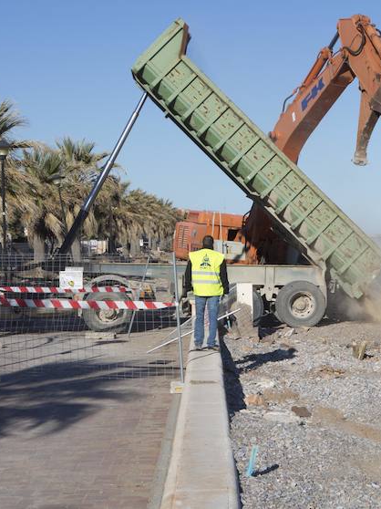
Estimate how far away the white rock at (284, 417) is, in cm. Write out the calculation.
Edge pixels: (262, 416), (300, 418)
True size ≈ 39.7 cm
Size in pixels = √((300 − 262)² + (418 − 416)²) = 38 px
Focal length ≈ 730 px
Distance = focal length × true size / size in pixels = 730 × 39.7 / 38 = 762.7 cm
